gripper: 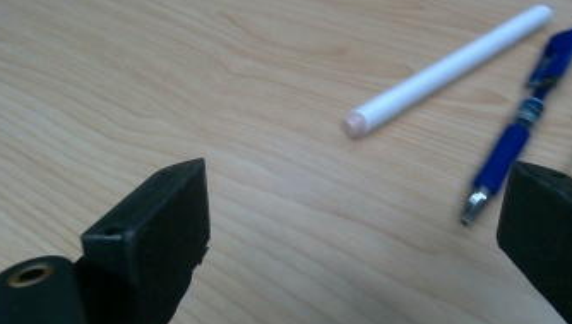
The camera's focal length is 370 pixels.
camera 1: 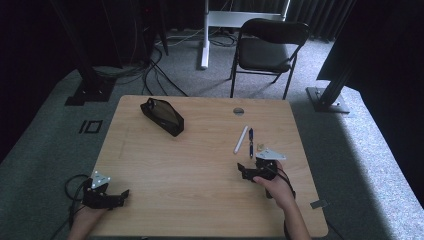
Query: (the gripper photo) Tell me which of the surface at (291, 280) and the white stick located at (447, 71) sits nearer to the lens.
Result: the surface at (291, 280)
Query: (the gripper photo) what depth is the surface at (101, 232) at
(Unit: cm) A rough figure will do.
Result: 6 cm
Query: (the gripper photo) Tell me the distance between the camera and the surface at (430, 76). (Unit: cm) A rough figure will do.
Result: 18 cm
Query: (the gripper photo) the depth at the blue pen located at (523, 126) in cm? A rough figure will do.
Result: 16 cm
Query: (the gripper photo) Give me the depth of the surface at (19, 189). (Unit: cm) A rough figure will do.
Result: 19 cm
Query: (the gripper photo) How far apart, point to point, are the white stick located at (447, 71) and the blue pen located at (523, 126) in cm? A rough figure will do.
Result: 5 cm
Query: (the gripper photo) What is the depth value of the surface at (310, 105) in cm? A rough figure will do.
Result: 20 cm
